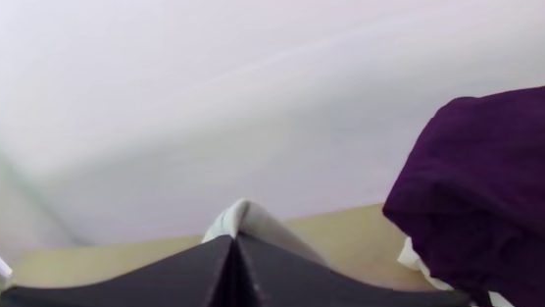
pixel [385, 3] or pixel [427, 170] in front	pixel [427, 170]
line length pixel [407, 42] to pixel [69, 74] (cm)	51.8
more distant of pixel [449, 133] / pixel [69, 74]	pixel [69, 74]
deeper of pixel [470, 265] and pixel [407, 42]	pixel [407, 42]
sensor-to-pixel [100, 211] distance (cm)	67.3
